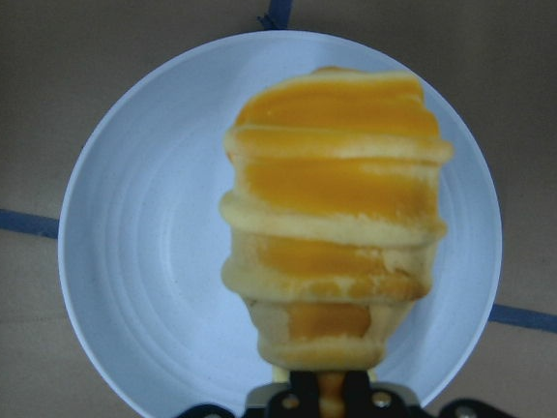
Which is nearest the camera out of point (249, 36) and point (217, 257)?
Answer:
point (249, 36)
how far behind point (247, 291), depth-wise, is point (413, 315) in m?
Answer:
approximately 0.106 meters
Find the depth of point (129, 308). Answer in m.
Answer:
approximately 0.219 meters
